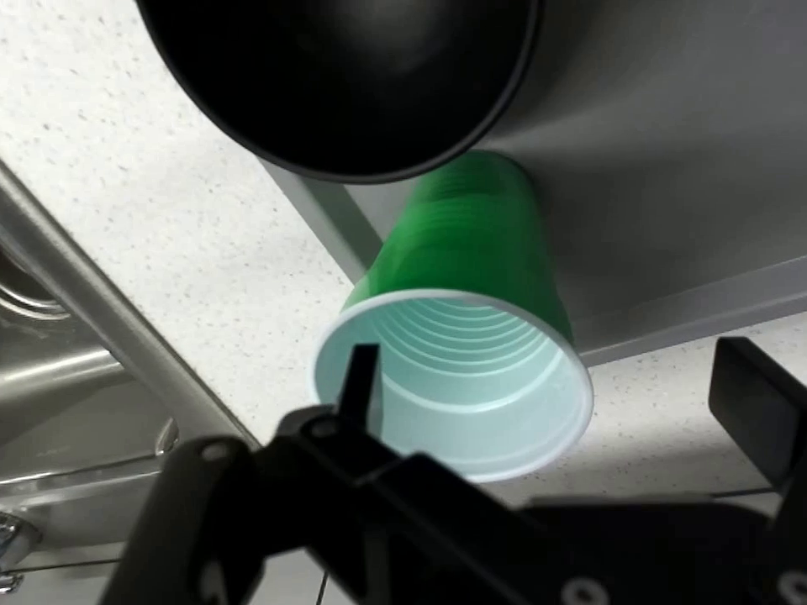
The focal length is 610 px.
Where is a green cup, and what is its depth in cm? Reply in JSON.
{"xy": [487, 396], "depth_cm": 24.2}
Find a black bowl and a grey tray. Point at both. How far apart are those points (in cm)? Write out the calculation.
Black bowl: at (356, 86), depth ≈ 23.1 cm
Grey tray: at (730, 131), depth ≈ 25.2 cm
Gap across the image ≈ 15.1 cm
Depth gap = 25.2 − 23.1 = 2.1 cm
Distance = √(gap across the image² + depth gap²) = √(15.1² + 2.1²) = 15.2 cm
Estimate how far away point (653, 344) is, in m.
0.315
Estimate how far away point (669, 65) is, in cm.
23.8
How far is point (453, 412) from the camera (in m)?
0.243
